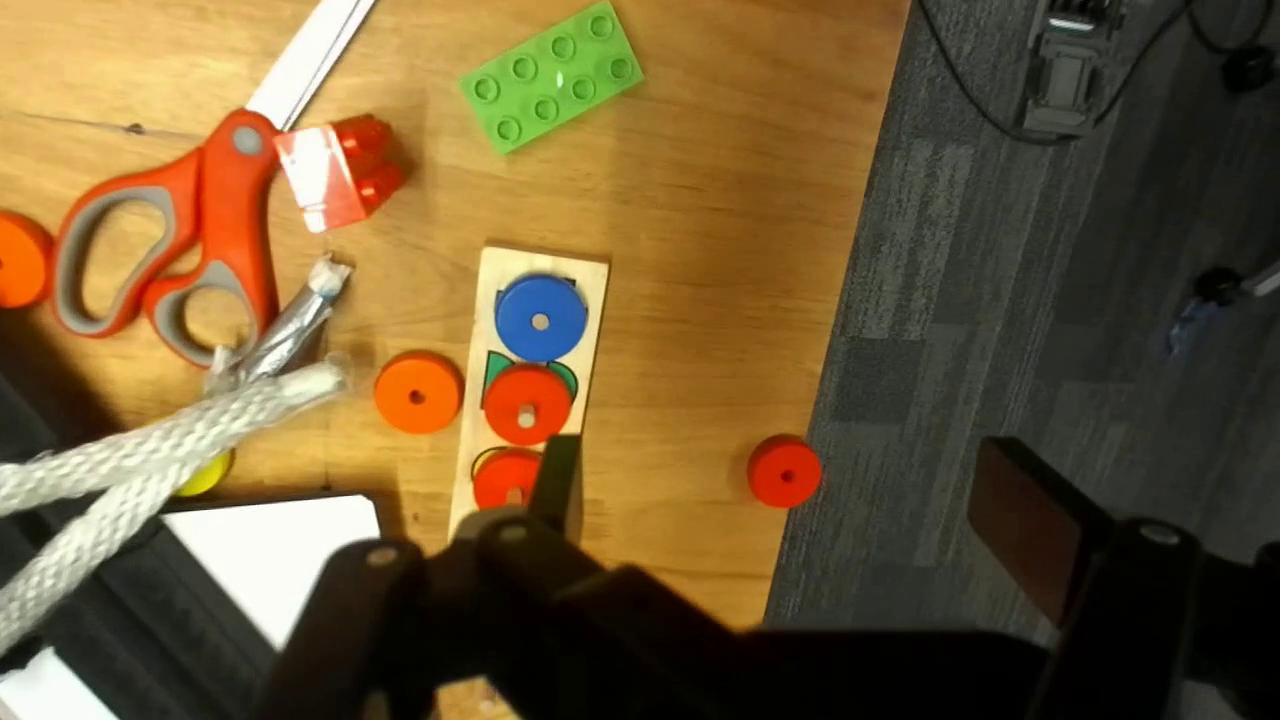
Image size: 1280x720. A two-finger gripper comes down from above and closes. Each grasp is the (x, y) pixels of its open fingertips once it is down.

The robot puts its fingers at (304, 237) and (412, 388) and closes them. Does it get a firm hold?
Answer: No

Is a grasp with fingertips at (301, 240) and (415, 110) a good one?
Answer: Yes

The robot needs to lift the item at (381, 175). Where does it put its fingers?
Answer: [[332, 102], [361, 227]]

